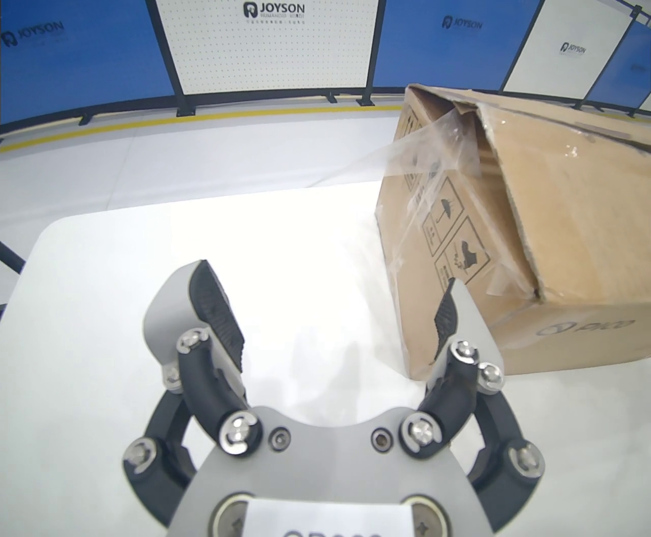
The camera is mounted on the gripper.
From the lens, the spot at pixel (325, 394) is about 22cm away.
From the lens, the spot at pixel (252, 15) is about 148cm away.
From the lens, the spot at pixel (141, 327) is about 24cm away.
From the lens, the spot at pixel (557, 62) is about 218cm away.
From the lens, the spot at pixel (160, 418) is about 7cm away.
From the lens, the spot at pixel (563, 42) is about 201cm away.
